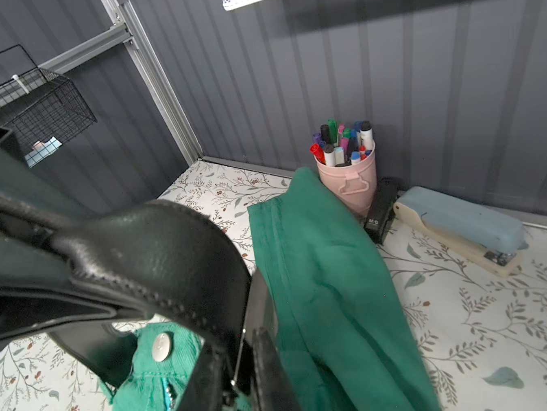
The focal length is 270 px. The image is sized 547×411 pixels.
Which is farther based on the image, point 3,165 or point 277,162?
point 277,162

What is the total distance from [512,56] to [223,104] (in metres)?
0.510

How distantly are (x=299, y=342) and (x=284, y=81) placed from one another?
16.34 inches

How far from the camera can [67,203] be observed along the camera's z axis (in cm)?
8.9

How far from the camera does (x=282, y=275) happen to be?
45.6 centimetres

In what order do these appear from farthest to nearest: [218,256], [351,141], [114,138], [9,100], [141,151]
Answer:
[141,151], [114,138], [9,100], [351,141], [218,256]

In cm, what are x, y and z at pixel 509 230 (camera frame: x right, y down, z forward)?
(26.9, 2.5, 35.3)

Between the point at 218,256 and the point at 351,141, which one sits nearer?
the point at 218,256

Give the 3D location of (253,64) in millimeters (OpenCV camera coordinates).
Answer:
(-41, -262, 528)

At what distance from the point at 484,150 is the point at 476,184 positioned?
0.060 meters

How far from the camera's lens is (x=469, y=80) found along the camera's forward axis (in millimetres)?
375

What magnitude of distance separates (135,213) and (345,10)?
1.397ft

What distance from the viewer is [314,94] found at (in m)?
0.505

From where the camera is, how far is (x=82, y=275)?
78 mm

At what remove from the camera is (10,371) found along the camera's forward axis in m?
0.478

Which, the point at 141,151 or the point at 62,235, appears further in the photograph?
the point at 141,151

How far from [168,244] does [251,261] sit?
1.402 feet

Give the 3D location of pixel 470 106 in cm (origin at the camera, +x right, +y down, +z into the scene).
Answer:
(26.2, -12.5, 39.5)

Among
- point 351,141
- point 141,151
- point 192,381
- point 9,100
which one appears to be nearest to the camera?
point 192,381

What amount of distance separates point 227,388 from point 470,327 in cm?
37.8

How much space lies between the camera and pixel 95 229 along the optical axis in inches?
3.24

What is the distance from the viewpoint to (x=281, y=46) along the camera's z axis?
47.3 cm

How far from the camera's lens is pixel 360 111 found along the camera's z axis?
1.576 ft
